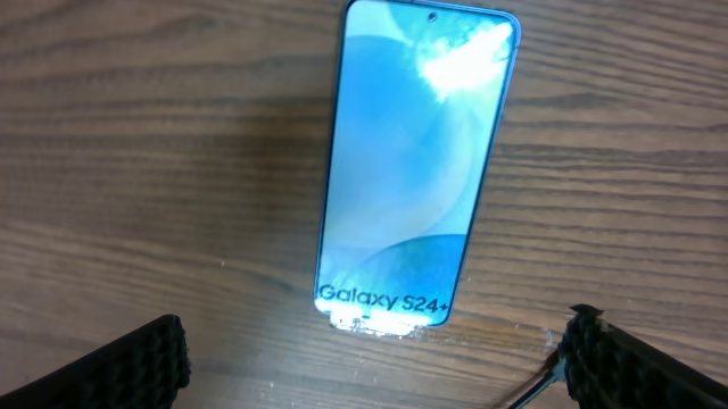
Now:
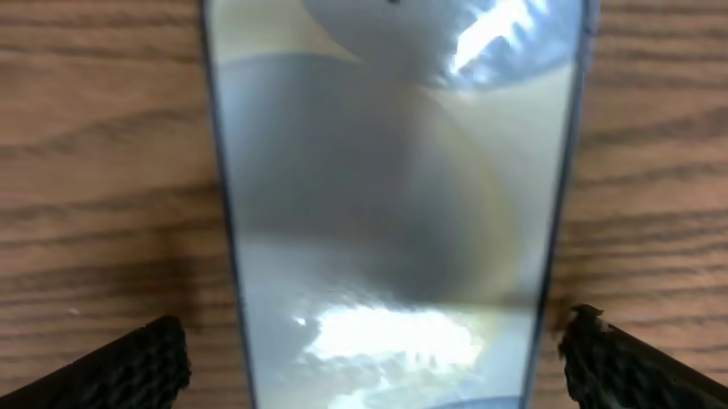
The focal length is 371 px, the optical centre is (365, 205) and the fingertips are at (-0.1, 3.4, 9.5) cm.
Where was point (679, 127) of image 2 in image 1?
[557, 101]
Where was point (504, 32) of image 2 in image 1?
[477, 43]
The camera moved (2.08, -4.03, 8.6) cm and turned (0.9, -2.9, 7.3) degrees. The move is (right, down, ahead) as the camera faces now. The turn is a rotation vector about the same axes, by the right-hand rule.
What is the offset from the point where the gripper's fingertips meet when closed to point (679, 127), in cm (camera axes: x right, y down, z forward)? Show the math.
In image 1: (557, 101)
Lens distortion: small
With the camera's turn undone = (557, 101) rotated by (-0.9, 2.9, -7.3) degrees = (565, 79)
Disparity in x = 565 − 679 = -114 px
Pixels from centre = 565 − 365 = 200 px
Depth = (focal length × move right − pixels from centre × move ahead) / disparity = (371 × 2.08 − 200 × 8.6) / (-114) = (771.68 − 1720) / (-114) = -948.32 / (-114) = 8.3 cm
Right of the camera = (x − centre x) × depth / focal length = (679 − 365) × 8.3 / 371 = 7.0 cm
Down from the camera = (y − centre y) × depth / focal length = (127 − 205) × 8.3 / 371 = -1.7 cm
From the fingertips = (right, down, depth) − fingertips = (7.0, -1.7, 8.3) − (-0.1, 3.4, 9.5) = (7.1, -5.1, -1.2) cm
Between the fingers? no
